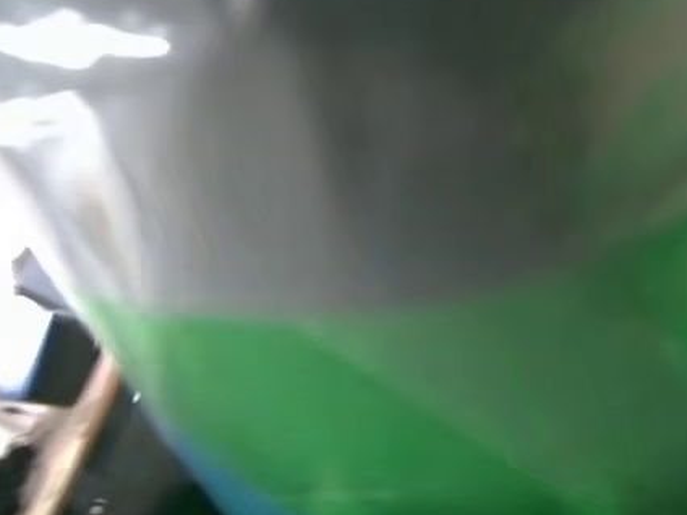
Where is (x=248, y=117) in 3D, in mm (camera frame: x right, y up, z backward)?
(-8, 12, -56)

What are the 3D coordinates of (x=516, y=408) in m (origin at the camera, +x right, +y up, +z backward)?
(0.017, -0.015, -0.061)

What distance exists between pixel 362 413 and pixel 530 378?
1.7 cm

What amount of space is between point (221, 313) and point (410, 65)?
0.097 feet

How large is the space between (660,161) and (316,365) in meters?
0.04

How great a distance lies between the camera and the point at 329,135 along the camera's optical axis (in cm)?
5.6

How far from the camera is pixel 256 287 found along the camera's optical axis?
0.203ft

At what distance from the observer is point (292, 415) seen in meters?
0.07

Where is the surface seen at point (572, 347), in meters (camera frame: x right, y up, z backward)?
(0.022, -0.009, -0.060)

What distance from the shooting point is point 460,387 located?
61 mm

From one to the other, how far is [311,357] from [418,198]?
0.02 metres

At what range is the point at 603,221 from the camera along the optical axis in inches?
2.31

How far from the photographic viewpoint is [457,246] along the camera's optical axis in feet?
0.19

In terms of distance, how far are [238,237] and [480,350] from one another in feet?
0.08

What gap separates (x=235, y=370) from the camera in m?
0.07

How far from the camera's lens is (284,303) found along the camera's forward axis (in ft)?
0.20

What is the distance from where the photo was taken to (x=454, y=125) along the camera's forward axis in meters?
0.06
